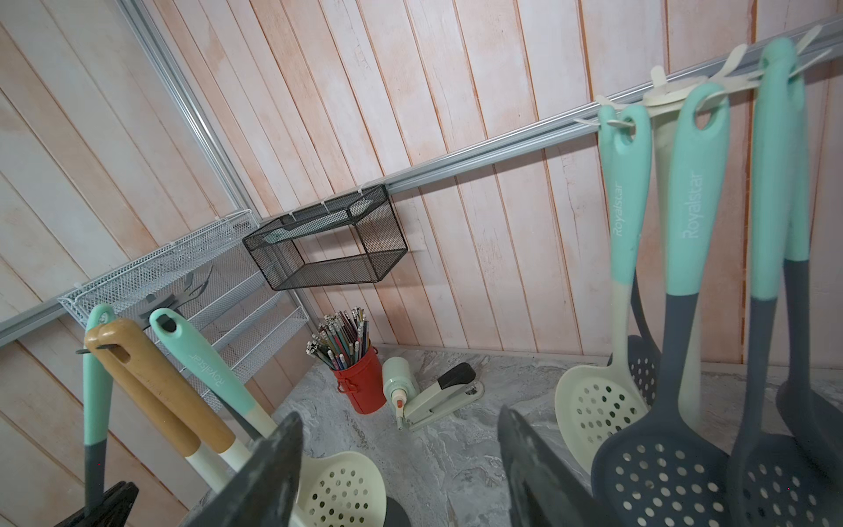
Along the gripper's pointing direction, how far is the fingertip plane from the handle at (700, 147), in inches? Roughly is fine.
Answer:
4 inches
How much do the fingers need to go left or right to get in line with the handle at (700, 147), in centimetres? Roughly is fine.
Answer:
15 centimetres to the right
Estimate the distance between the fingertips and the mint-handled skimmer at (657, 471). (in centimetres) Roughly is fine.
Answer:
27 centimetres
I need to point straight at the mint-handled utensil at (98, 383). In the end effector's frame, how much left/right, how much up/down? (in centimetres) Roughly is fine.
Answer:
23 centimetres to the left and 9 centimetres down
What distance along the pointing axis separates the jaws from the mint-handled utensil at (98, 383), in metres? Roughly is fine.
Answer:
0.10 metres
